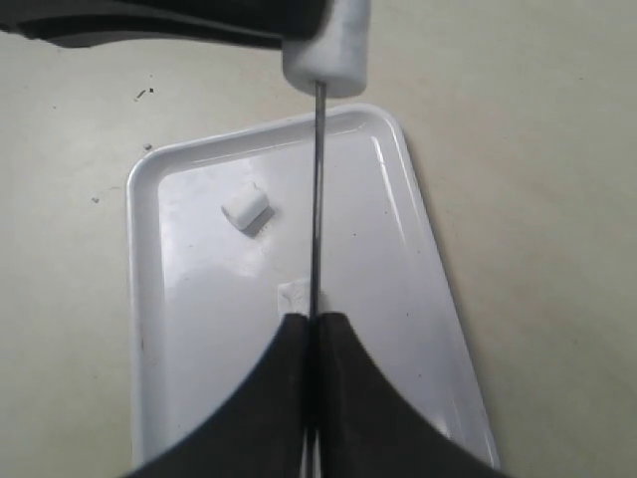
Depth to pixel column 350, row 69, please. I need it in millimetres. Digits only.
104
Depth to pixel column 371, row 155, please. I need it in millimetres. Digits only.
317
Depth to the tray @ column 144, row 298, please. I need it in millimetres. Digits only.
296
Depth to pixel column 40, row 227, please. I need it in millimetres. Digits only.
325
